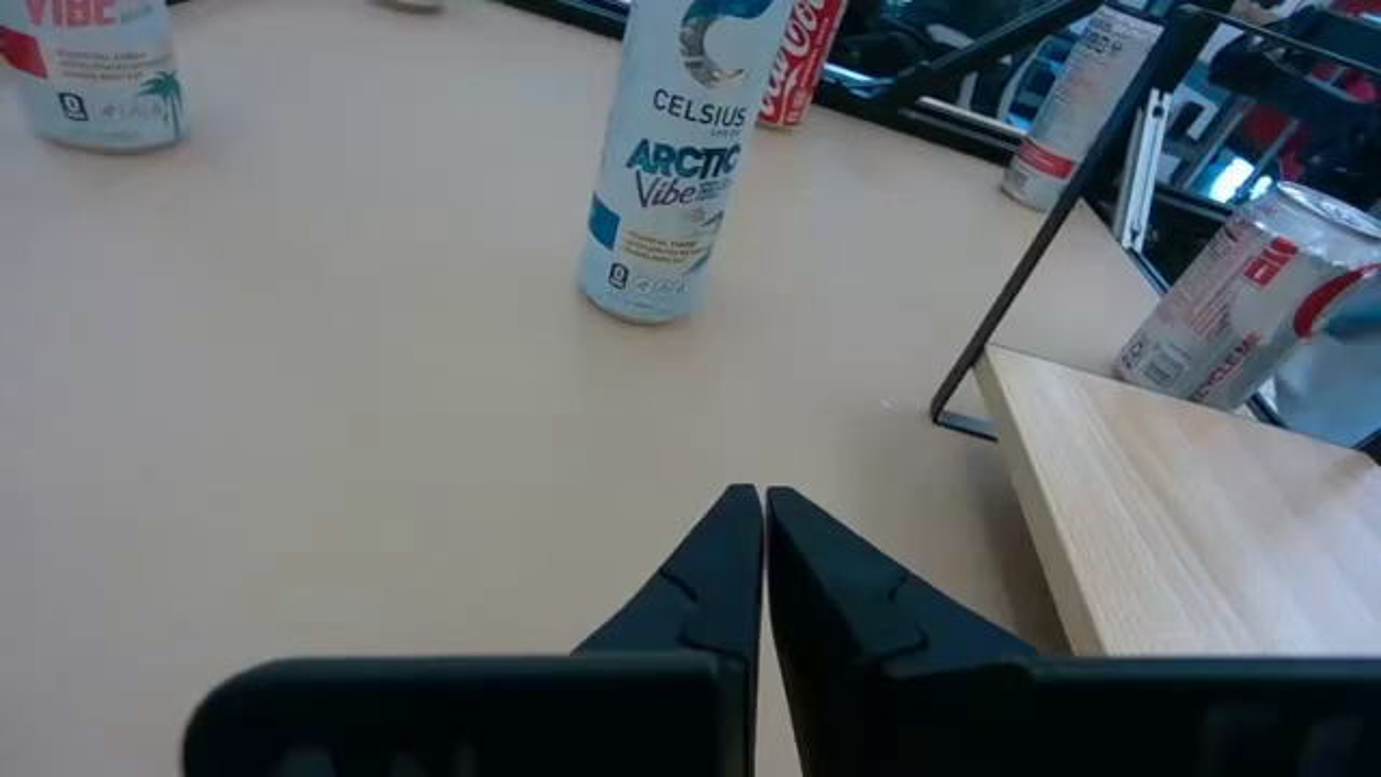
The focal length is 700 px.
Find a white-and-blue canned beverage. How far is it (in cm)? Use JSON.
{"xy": [702, 44], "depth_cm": 25.4}
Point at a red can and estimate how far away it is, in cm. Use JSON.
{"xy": [808, 42], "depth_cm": 54.9}
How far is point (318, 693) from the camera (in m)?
0.035
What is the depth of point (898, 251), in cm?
48.6
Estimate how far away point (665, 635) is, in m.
0.062
